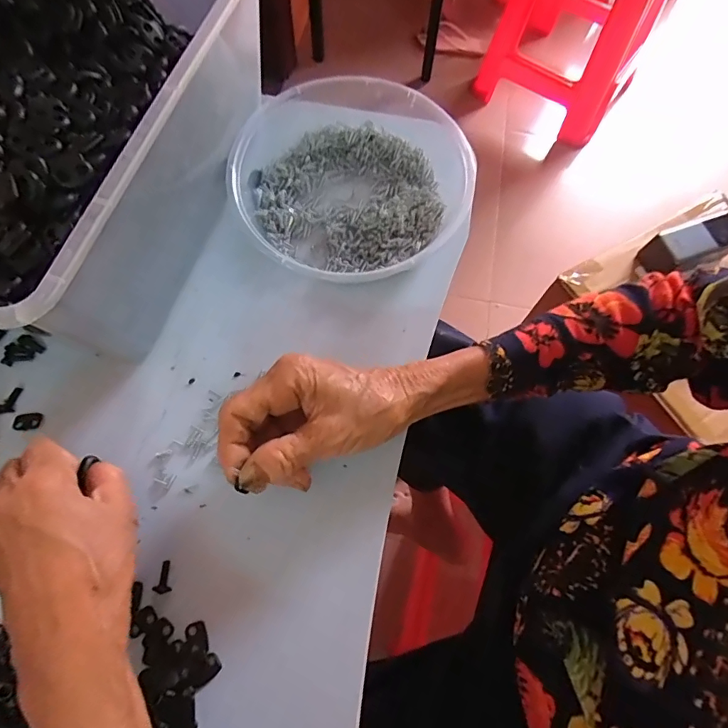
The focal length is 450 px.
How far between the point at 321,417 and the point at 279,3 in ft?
4.889

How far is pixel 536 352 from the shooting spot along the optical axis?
12.00 inches

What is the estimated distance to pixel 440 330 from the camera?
0.508 m

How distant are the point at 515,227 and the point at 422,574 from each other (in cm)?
117.1

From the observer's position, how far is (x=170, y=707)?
259 millimetres

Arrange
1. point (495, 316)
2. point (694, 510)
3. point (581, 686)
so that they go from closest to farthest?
point (694, 510)
point (581, 686)
point (495, 316)

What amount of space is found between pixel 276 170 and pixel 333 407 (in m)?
0.230

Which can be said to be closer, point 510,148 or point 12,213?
point 12,213

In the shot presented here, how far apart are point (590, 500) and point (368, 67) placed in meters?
1.624

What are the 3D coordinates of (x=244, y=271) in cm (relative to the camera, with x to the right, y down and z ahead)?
(-9.4, -7.2, 35.5)

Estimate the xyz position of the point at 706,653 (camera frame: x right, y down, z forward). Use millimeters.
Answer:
(165, 139, 219)

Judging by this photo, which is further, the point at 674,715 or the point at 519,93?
the point at 519,93

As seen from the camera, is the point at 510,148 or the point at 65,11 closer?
the point at 65,11

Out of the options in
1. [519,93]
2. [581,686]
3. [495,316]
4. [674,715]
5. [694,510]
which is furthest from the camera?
[519,93]

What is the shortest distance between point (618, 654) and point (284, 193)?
395 millimetres

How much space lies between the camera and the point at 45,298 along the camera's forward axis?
20.1 cm

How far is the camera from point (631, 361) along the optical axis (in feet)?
1.048

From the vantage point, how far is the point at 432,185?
1.278 ft

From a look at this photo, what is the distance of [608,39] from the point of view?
46.60 inches

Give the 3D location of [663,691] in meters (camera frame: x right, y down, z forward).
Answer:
(0.151, 0.165, 0.229)

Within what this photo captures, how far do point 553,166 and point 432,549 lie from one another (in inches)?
48.39

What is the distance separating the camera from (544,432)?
433mm

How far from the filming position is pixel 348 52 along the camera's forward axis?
4.925 ft
